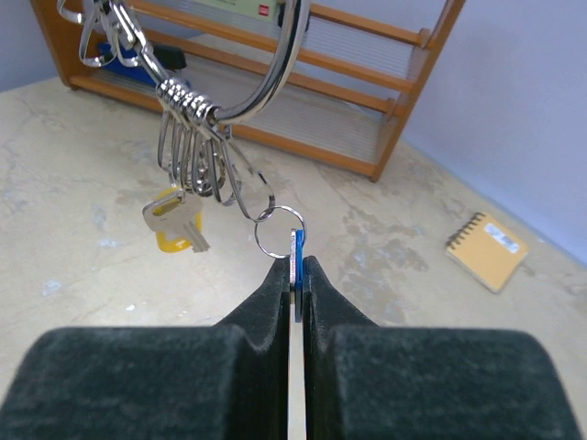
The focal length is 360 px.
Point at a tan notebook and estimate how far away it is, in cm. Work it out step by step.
Pixel: (483, 245)
Endpoints: (461, 228), (513, 270)
Size in pixels = √((513 − 461)² + (270 − 228)²) = 67 px
Real size ≈ 8.4 cm
Depth = focal length × real size / size in pixels = 360 × 8.4 / 67 = 45.1 cm
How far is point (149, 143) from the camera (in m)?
0.508
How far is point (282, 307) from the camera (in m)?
0.092
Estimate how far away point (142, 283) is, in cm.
38.6
